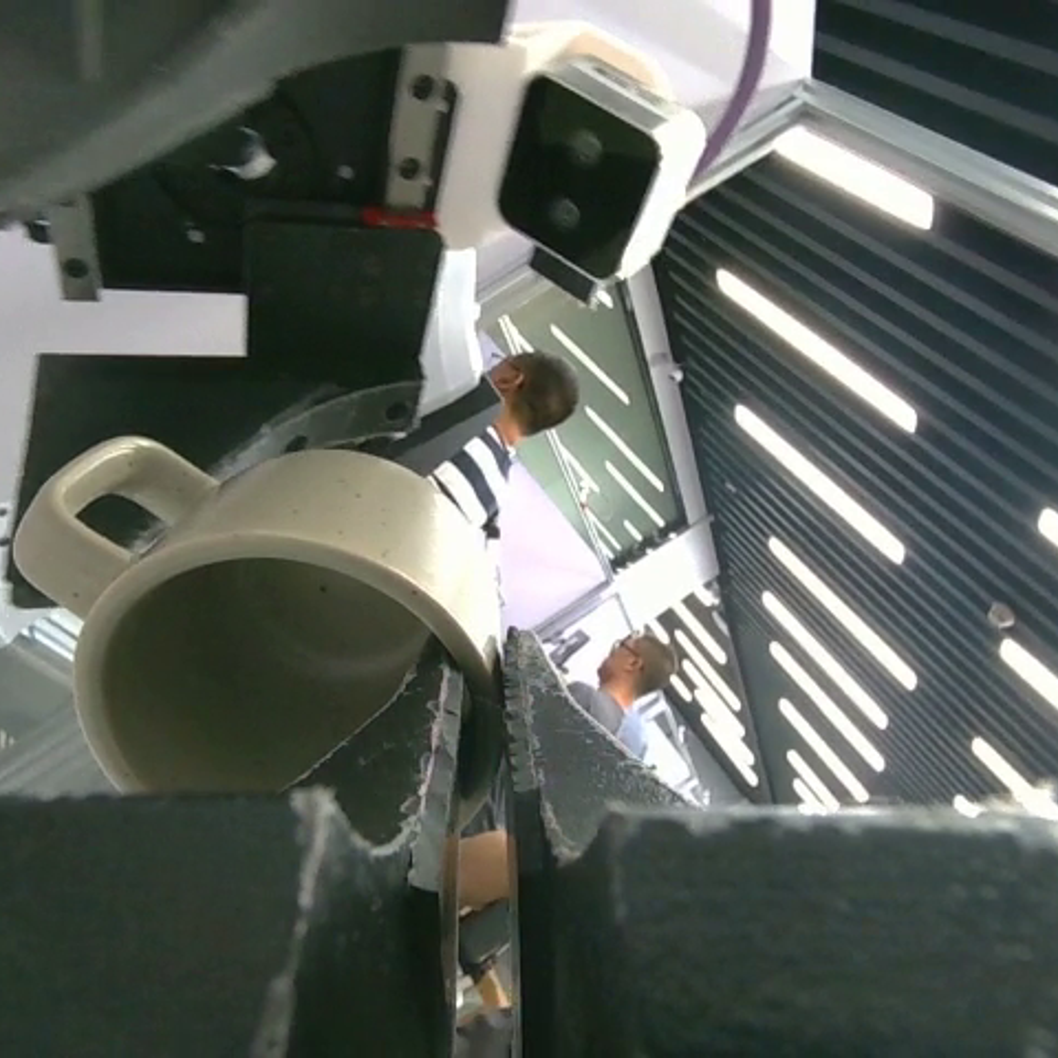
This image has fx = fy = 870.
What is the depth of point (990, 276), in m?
2.269
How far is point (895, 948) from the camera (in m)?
0.031
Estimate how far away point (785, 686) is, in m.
4.483
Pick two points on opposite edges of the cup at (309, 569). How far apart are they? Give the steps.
Physical span ≈ 6.5 cm
Opposite edges: (76, 662), (458, 511)
Span in the image = √((458 − 76)² + (662 − 511)²) = 411 px
